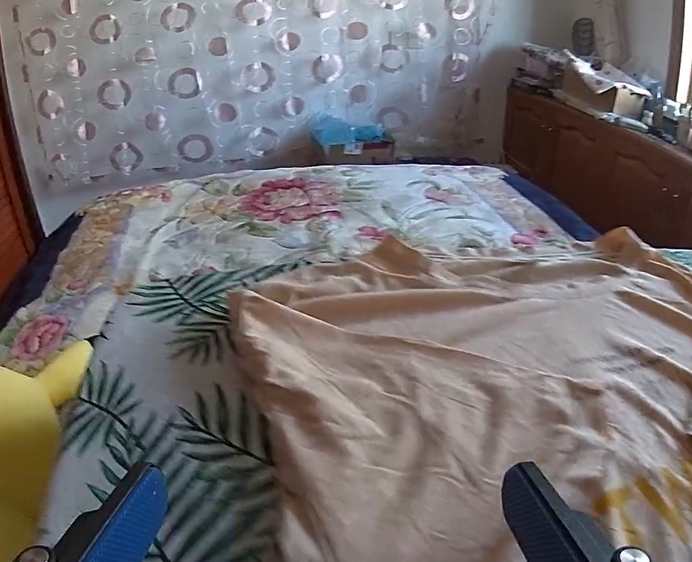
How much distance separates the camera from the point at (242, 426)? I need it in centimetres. about 20.9 cm
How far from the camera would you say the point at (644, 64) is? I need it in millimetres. about 1517 mm
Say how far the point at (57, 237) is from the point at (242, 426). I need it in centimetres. about 103.0 cm
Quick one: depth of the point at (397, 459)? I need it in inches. about 7.3 in
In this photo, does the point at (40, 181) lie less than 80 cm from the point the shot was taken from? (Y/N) N
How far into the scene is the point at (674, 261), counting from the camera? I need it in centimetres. about 34.8 cm
